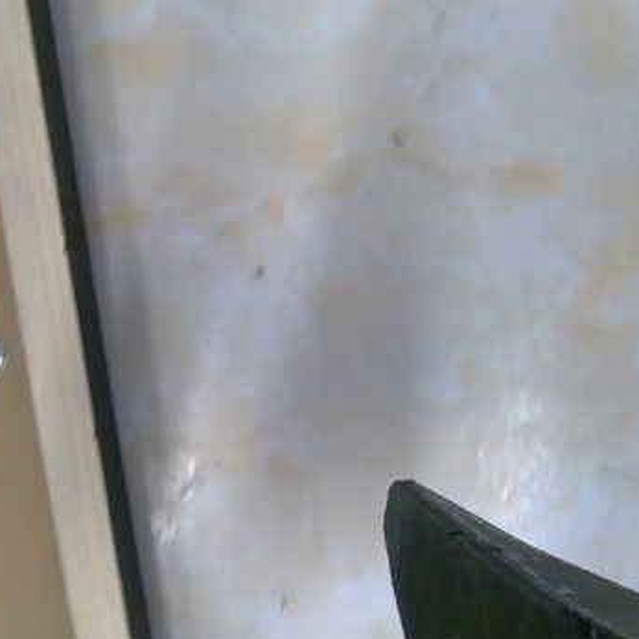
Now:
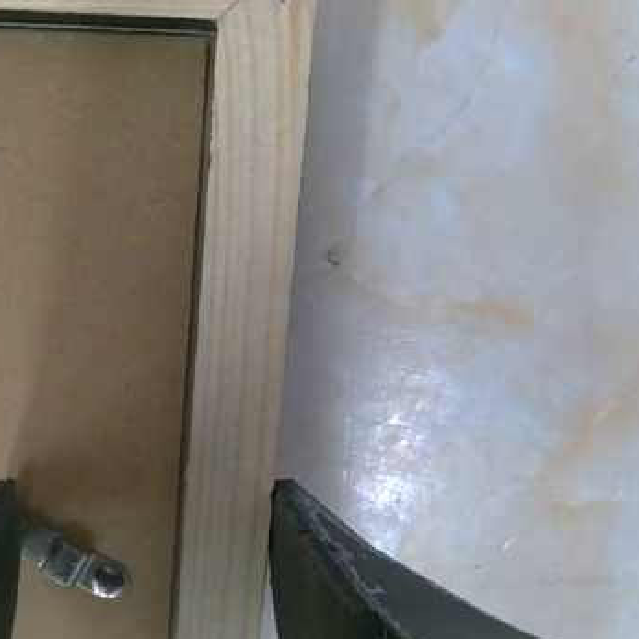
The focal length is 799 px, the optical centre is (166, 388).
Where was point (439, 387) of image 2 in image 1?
[487, 236]
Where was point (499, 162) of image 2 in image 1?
[526, 57]
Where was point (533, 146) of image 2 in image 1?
[551, 42]
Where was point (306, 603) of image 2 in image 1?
on the gripper
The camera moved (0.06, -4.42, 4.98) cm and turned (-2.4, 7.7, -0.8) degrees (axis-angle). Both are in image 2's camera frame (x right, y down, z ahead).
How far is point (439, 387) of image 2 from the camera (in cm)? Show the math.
Match in image 1: (487, 236)
Lens distortion: small
With the camera's turn undone = (487, 236) rotated by (2.4, -7.7, 0.8) degrees = (372, 212)
Disparity in y = 212 - 387 = -175 px
Pixels from centre = 212 - 388 = -176 px
Depth = (focal length * move down - pixels from centre * move ahead) / disparity = (799 * (-4.42) - (-176) * 4.98) / (-175) = (-3531.58 - (-876.48)) / (-175) = -2655.1 / (-175) = 15.2 cm
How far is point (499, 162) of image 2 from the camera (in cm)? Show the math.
Match in image 1: (526, 57)
Lens distortion: small
With the camera's turn undone = (526, 57) rotated by (2.4, -7.7, 0.8) degrees = (413, 39)
Disparity in y = 39 - 162 = -123 px
Pixels from centre = 39 - 388 = -349 px
Depth = (focal length * move down - pixels from centre * move ahead) / disparity = (799 * (-4.42) - (-349) * 4.98) / (-123) = (-3531.58 - (-1738.02)) / (-123) = -1793.56 / (-123) = 14.6 cm
